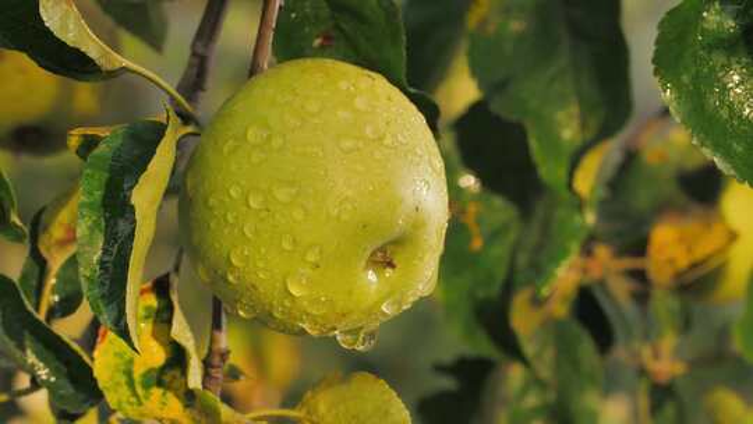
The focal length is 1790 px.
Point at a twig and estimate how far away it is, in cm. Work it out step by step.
Position in the image: (216, 350)
Endpoints: (212, 392), (219, 300)
Size in the image = √((219 - 212)² + (392 - 300)²) = 92 px
Real size ≈ 2.5 cm
Depth = focal length · real size / size in the image = 1790 · 2.5 / 92 = 48.6 cm
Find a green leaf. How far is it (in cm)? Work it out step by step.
Position in the image: (122, 215)
Endpoints: (102, 321), (141, 123)
Size in the image = √((141 - 102)² + (321 - 123)²) = 202 px
Real size ≈ 5.0 cm
Depth = focal length · real size / size in the image = 1790 · 5.0 / 202 = 44.3 cm
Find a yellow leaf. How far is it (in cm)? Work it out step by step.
Position in the image: (686, 246)
Endpoints: (647, 271), (724, 222)
Size in the image = √((724 - 647)² + (271 - 222)²) = 91 px
Real size ≈ 3.6 cm
Depth = focal length · real size / size in the image = 1790 · 3.6 / 91 = 70.8 cm
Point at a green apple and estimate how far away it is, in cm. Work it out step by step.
Position in the image: (317, 201)
Endpoints: (303, 62), (342, 343)
Size in the image = √((342 - 303)² + (343 - 62)²) = 284 px
Real size ≈ 7.1 cm
Depth = focal length · real size / size in the image = 1790 · 7.1 / 284 = 44.8 cm
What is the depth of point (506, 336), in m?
0.61
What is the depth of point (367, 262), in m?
0.46
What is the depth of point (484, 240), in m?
0.62
